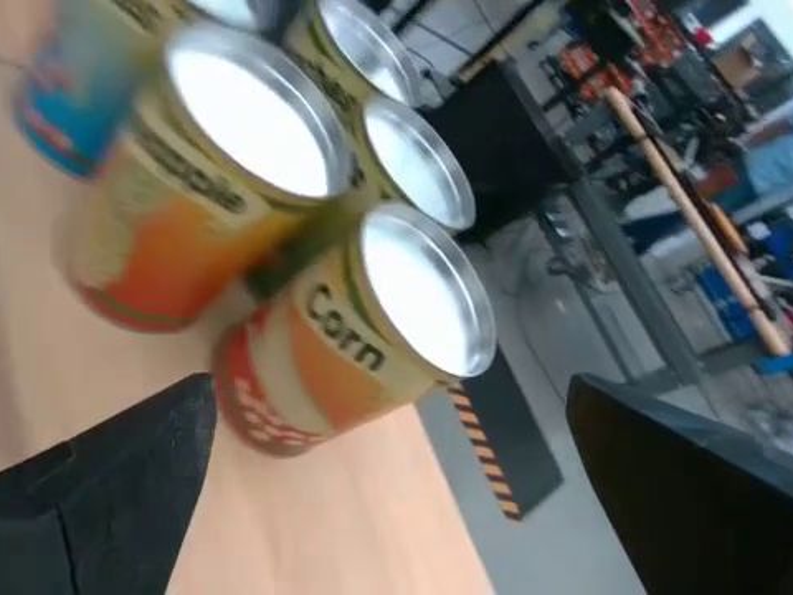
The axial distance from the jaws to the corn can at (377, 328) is 60 mm.
